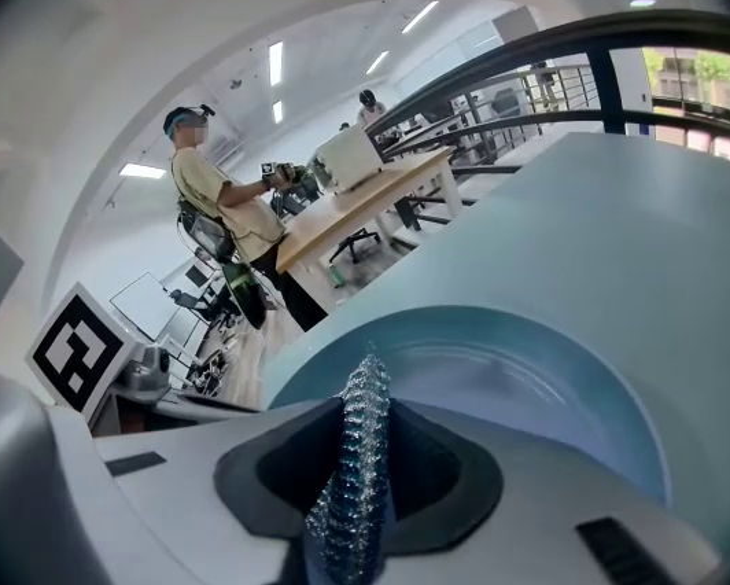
Okay, how far behind point (508, 279) does point (365, 181) sit, in m? Roughly is fine. Digits only.

0.82

What depth does the camera see point (194, 339) at, in m? Roughly is fine. Digits only.

3.12

What's the as-the-crow-flies distance from point (469, 223) to point (288, 235), in m? Roughly is fine. Digits only.

0.98

Estimate the distance from the camera to point (288, 235). Report lengths in m. Roughly is fine. Digits only.

1.04

